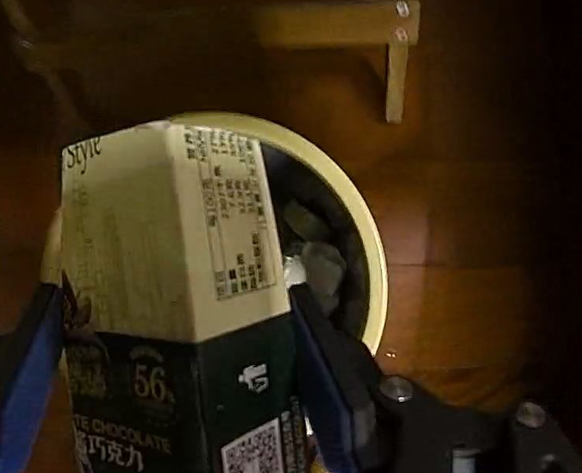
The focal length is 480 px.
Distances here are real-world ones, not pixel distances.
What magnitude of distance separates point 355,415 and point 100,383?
5.8cm

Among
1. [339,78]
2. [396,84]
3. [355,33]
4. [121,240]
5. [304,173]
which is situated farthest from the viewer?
[339,78]

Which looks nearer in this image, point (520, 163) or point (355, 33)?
point (355, 33)

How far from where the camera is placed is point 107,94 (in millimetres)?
580

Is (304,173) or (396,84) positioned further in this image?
(396,84)

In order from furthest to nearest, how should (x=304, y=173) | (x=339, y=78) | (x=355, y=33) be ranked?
(x=339, y=78)
(x=355, y=33)
(x=304, y=173)

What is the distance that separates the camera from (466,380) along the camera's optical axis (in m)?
0.537

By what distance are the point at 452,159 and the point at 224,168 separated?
49.5 centimetres

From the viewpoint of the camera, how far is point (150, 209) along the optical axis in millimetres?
95

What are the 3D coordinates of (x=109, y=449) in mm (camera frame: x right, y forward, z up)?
(-39, 100, -52)

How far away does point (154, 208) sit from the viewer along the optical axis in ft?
0.310

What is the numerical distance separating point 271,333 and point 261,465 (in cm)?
2.9

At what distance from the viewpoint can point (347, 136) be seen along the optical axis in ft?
1.824

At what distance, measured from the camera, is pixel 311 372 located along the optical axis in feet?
0.327

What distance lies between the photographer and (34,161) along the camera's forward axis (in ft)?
1.950

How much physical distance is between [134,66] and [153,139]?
21.78 inches

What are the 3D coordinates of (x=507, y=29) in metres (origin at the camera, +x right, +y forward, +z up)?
(0.299, 0.547, 0.251)

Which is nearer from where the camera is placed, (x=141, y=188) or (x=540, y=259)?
(x=141, y=188)

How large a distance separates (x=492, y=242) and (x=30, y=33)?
56.7 cm

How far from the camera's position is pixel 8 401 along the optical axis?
0.072 metres

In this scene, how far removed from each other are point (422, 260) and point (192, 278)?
48.6 cm

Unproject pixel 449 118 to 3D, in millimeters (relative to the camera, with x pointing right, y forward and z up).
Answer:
(195, 547, 133)

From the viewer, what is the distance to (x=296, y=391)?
106mm
